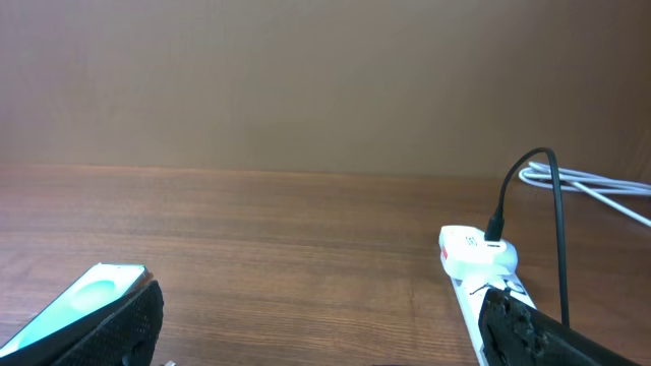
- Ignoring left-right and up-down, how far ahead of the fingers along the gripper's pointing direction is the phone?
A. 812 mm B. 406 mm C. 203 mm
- C
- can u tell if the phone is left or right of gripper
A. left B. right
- A
